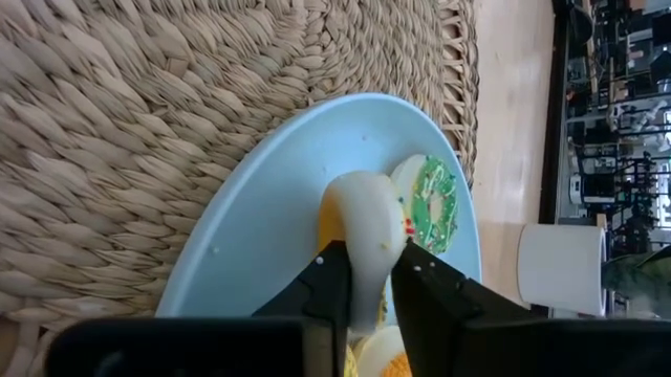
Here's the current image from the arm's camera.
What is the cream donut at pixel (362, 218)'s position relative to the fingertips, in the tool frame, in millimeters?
4 millimetres left, 18 millimetres up, 15 millimetres back
